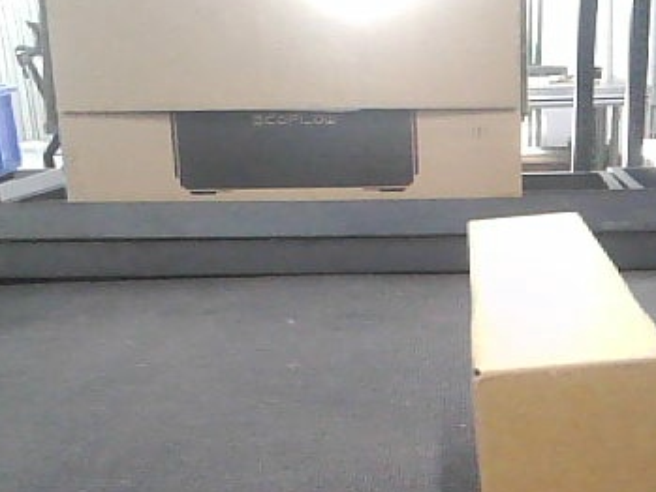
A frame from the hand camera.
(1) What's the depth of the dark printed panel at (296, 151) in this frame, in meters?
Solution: 0.949 meters
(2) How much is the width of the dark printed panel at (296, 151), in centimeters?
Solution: 7.4 centimeters
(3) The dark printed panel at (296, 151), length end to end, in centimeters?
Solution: 24.2 centimeters
